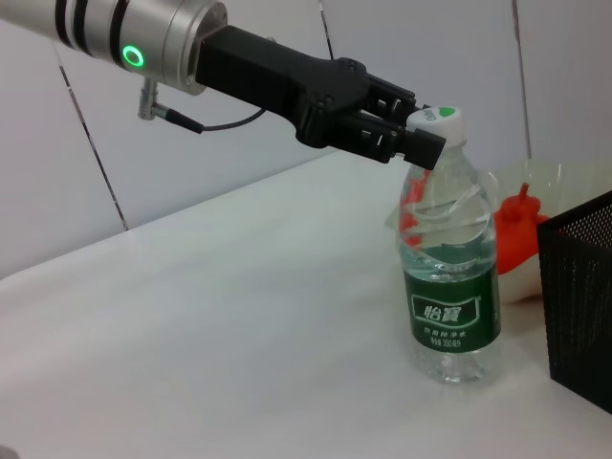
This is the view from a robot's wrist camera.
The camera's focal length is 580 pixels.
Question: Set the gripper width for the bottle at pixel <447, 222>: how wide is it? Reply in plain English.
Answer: The true width of the bottle at pixel <447, 222> is 5.7 cm.

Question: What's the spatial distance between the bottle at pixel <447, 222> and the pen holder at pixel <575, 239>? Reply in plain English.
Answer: The direct distance between the bottle at pixel <447, 222> and the pen holder at pixel <575, 239> works out to 6.7 cm.

